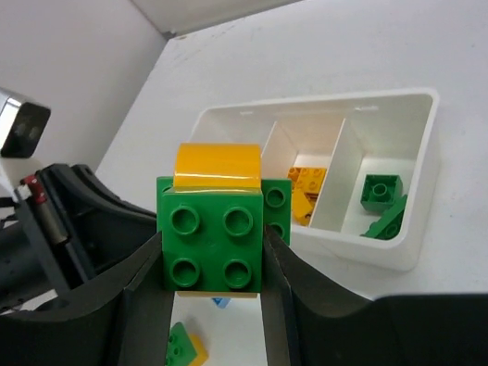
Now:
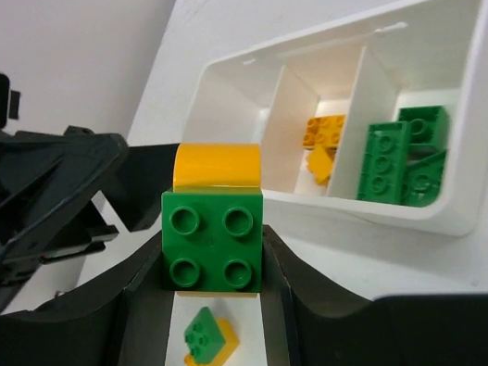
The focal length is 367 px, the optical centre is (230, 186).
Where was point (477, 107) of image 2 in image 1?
[425, 175]
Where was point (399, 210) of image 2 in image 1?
[366, 241]
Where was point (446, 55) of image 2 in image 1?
[403, 135]
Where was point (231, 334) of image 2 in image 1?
[200, 347]
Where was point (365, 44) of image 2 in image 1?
[345, 116]
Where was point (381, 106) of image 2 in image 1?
[350, 164]
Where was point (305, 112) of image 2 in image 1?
[287, 161]
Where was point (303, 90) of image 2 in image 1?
[287, 143]
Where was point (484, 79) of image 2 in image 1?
[430, 156]
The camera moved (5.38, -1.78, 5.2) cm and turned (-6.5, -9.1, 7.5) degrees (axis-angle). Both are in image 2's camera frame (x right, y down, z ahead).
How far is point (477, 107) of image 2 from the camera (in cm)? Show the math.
Same point in image 1: (425, 175)
Lens distortion: small
With the camera's turn undone = (425, 175) rotated by (6.5, 9.1, -7.5) degrees = (504, 97)
Shift in x = 504 - 477 = 27 px
Pixels from centre = 504 - 230 = 274 px
Depth = (focal length * move right - pixels from centre * move ahead) / shift = (367 * 5.38 - 274 * 5.2) / 27 = (1974.46 - 1424.8) / 27 = 549.66 / 27 = 20.4 cm
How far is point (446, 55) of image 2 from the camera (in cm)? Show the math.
Same point in image 1: (403, 135)
Lens distortion: small
With the camera's turn undone = (403, 135) rotated by (6.5, 9.1, -7.5) degrees = (474, 55)
Shift in x = 474 - 446 = 28 px
Pixels from centre = 474 - 230 = 244 px
Depth = (focal length * move right - pixels from centre * move ahead) / shift = (367 * 5.38 - 244 * 5.2) / 28 = (1974.46 - 1268.8) / 28 = 705.66 / 28 = 25.2 cm
